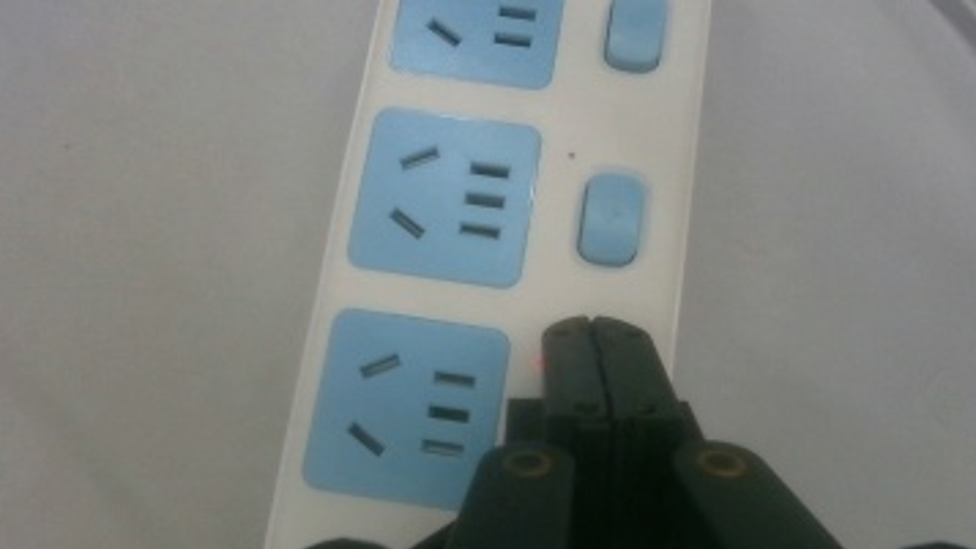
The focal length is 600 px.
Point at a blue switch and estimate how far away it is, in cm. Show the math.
Pixel: (611, 222)
Edge pixels: (606, 266), (617, 174)
Span in pixels = √((617 - 606)² + (266 - 174)²) = 93 px
True span ≈ 1.9 cm
Distance from the camera = focal length × true span / span in pixels = 600 × 1.9 / 93 = 12.3 cm
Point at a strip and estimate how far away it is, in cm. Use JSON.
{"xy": [373, 165], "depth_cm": 11.9}
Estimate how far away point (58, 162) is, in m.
0.149
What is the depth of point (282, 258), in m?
0.145
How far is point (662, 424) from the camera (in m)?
0.077
